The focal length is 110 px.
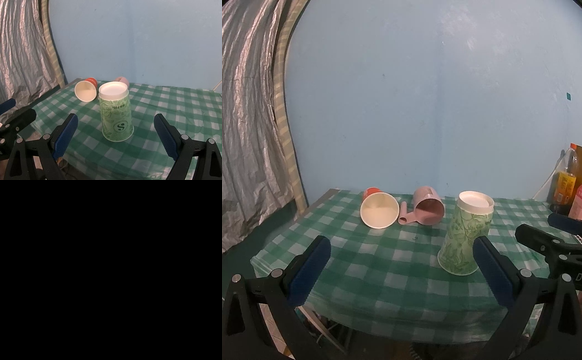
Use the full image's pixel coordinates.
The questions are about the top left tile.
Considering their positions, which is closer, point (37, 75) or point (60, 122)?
point (60, 122)

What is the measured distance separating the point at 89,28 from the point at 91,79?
0.923 ft

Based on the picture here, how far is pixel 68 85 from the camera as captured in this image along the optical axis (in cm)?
58.1

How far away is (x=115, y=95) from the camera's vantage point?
0.193m

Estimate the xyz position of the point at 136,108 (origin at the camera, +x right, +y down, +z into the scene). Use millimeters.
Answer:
(86, 62, 350)

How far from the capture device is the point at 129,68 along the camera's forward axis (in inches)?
19.48

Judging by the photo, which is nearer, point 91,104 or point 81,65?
point 91,104

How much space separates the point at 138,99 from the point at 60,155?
35.8cm

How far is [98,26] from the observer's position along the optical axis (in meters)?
0.452

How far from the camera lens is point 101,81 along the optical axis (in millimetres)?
576

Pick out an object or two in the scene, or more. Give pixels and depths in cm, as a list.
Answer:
- green patterned paper cup (116, 112): 20.6 cm
- checked tablecloth (180, 112): 29.1 cm

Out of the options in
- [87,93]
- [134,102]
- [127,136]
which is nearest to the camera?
[127,136]

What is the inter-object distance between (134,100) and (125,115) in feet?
0.619

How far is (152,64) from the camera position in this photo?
43.7cm

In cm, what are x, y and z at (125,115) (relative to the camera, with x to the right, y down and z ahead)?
(3.1, 5.4, 21.6)

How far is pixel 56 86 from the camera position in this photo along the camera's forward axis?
678 mm

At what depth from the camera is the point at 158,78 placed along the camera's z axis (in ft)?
1.489

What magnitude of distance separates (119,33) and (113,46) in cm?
6.9
